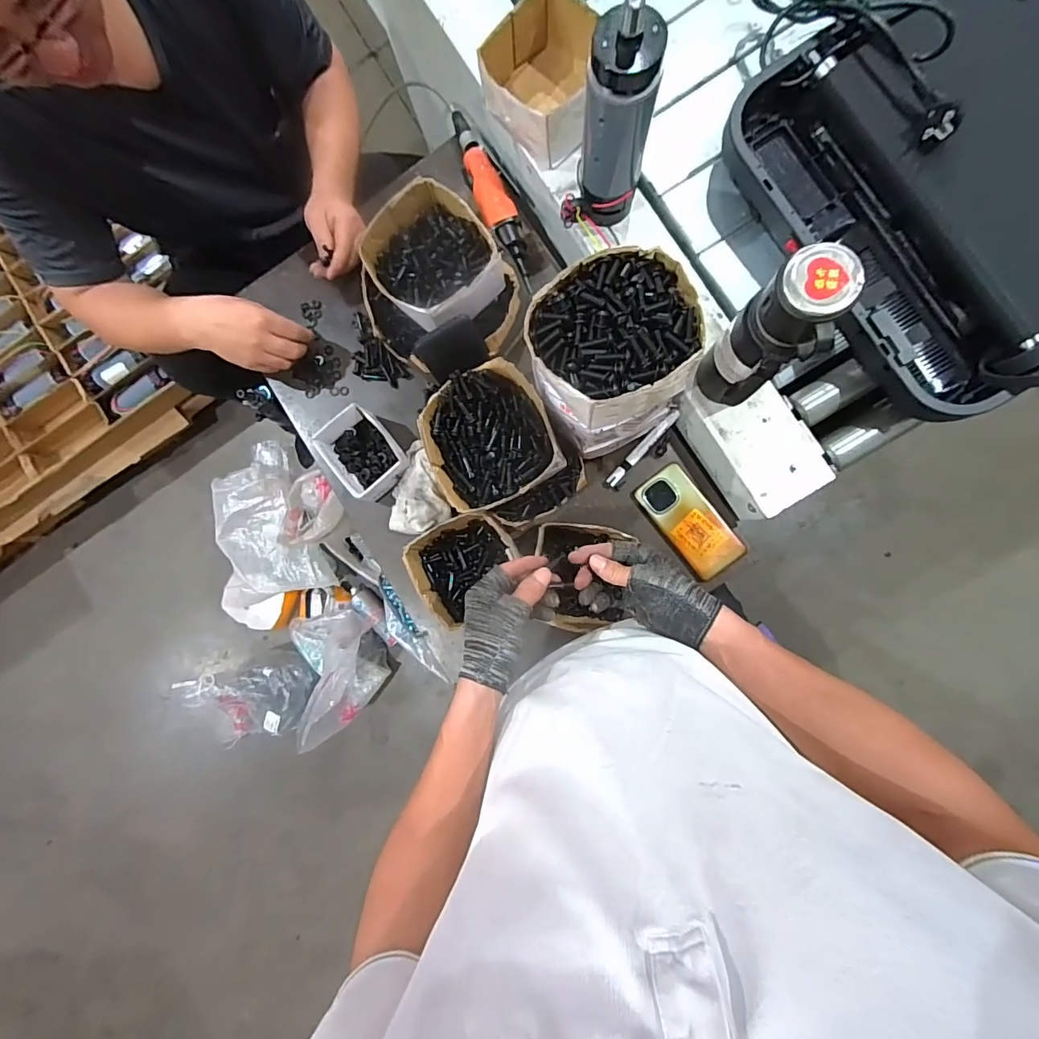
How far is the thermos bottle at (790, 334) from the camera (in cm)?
48.3
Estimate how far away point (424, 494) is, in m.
0.67
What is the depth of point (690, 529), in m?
0.66
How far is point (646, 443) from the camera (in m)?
0.66
